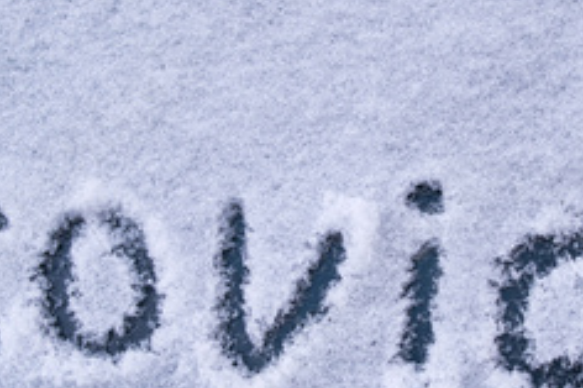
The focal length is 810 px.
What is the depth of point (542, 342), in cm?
38.0
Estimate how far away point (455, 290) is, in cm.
38.8
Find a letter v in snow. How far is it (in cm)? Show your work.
Pixel: (287, 312)
Opposite edges: (230, 362), (327, 233)
Apparent size = √((327 - 230)² + (362 - 233)²) = 161 px
Actual size ≈ 7.8 cm
Depth = focal length × actual size / apparent size = 810 × 7.8 / 161 = 39.2 cm
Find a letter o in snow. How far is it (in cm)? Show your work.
Pixel: (65, 278)
Opposite edges: (77, 213), (119, 354)
Apparent size = √((119 - 77)² + (354 - 213)²) = 147 px
Actual size ≈ 7.3 cm
Depth = focal length × actual size / apparent size = 810 × 7.3 / 147 = 40.2 cm
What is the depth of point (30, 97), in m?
0.43
